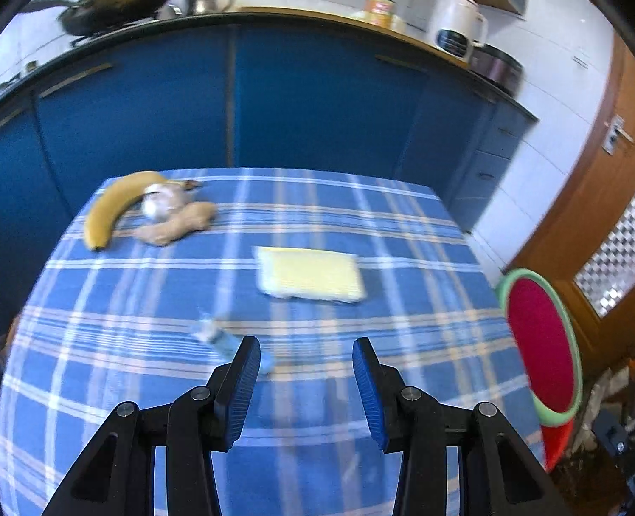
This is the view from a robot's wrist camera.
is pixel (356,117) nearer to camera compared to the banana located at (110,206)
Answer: nope
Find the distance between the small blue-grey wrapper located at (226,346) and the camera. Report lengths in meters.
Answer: Depth: 0.181 meters.
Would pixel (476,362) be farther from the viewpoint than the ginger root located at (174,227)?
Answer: nope
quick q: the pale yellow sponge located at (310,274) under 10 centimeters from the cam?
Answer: nope
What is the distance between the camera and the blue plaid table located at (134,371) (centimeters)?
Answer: I'd say 15.0 centimeters.
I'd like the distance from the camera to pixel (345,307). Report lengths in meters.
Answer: Looks like 0.223 meters.
